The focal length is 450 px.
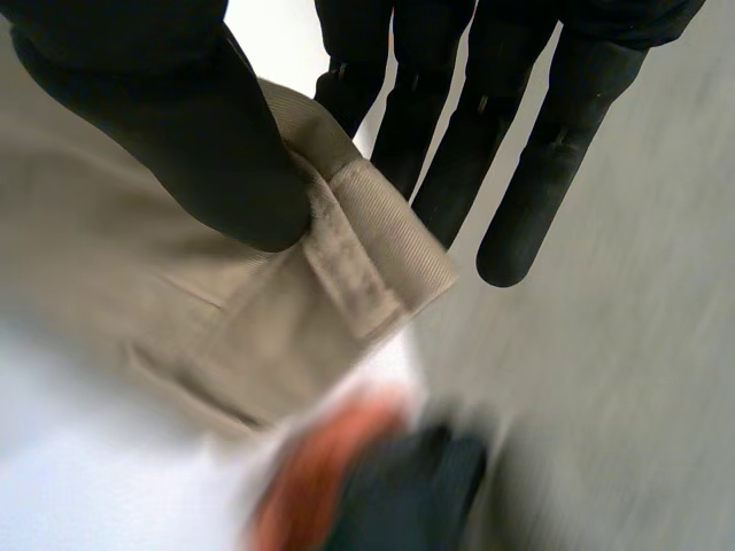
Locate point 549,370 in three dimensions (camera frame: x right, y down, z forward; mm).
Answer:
(246, 130, 596)

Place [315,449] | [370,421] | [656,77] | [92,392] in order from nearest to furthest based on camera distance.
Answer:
1. [92,392]
2. [315,449]
3. [370,421]
4. [656,77]

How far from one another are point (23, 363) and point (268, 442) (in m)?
0.17

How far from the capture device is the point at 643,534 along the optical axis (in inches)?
22.95

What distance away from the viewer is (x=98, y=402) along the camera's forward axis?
201 millimetres

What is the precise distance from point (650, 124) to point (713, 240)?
15.1 centimetres

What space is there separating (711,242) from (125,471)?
60.5 centimetres

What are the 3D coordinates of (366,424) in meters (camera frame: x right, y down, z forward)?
(0.002, 0.112, 0.331)

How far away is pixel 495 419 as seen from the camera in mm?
628

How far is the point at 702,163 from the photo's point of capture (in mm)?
504

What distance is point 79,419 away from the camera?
192 millimetres

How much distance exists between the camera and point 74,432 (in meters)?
0.19

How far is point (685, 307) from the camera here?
530 millimetres

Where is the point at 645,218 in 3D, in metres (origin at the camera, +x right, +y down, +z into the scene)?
(0.334, -0.063, 0.531)

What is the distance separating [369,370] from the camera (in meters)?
0.49

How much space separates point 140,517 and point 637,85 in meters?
0.61

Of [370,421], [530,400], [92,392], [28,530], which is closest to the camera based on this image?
[28,530]

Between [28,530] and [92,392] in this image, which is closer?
[28,530]

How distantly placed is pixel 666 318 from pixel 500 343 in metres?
0.20

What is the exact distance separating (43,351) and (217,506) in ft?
0.43

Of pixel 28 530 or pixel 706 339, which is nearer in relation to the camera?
pixel 28 530

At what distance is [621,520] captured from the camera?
0.59 meters

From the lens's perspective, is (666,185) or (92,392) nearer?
(92,392)
